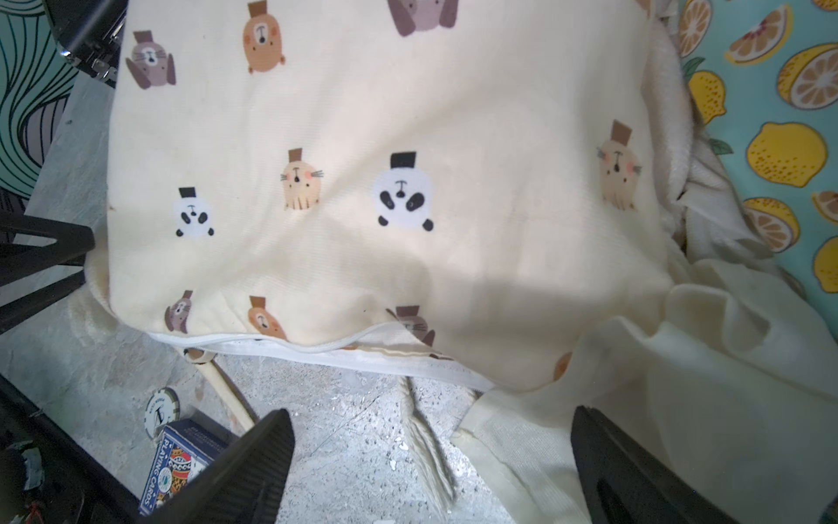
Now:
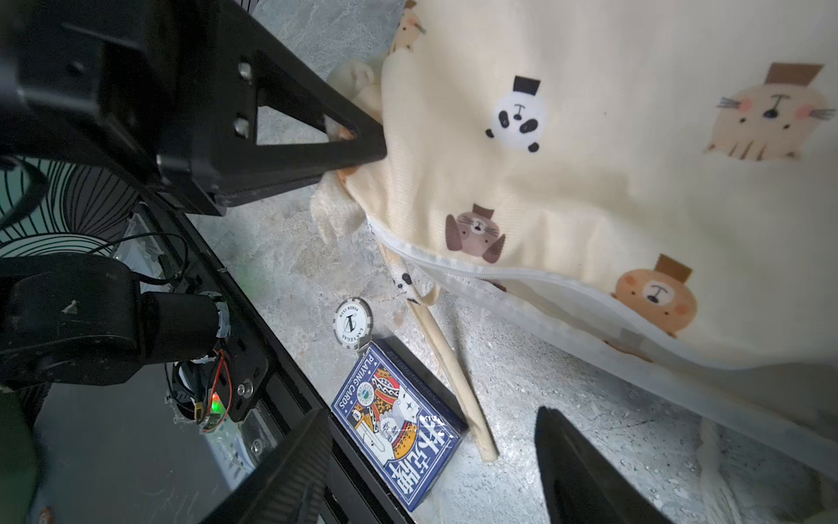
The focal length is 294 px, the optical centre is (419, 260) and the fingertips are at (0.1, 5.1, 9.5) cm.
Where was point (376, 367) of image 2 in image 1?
[171, 449]
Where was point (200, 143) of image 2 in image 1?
out of view
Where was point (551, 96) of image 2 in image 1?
[206, 194]
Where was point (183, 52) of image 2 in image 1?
out of view
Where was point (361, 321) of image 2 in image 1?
[168, 410]
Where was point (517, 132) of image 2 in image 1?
[198, 223]
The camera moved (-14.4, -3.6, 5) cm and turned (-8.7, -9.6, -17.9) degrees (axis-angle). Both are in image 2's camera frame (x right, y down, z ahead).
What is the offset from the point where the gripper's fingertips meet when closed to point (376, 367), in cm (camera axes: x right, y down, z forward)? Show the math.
Same point in image 1: (171, 449)
Lens distortion: small
With the camera's turn undone = (171, 449) rotated by (8.7, 9.6, 17.9) degrees = (226, 312)
Disparity in x = 226 - 376 = -150 px
Pixels from centre = 226 - 419 = -193 px
Depth = (focal length × move right - pixels from centre × move ahead) / disparity = (294 × (-14.4) - (-193) × 5) / (-150) = (-4233.6 - (-965)) / (-150) = -3268.6 / (-150) = 21.8 cm
Right of the camera ≈ -3.2 cm
Down from the camera ≈ 7.4 cm
Offset = (right, down, depth) - fingertips = (-3.2, 7.4, 21.8) - (0.1, 5.1, 9.5) = (-3.3, 2.3, 12.3) cm
If I closed now, would that point be between the fingertips? no
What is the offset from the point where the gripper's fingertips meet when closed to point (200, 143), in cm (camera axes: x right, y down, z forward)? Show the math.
Same point in image 1: out of view, so can't triangulate
Depth by eye ≈ 10.1 cm
Right of the camera ≈ -7.6 cm
Down from the camera ≈ -3.7 cm
Offset = (right, down, depth) - fingertips = (-7.6, -3.7, 10.1) - (0.1, 5.1, 9.5) = (-7.7, -8.8, 0.6) cm
If I closed now, would that point be between the fingertips? no
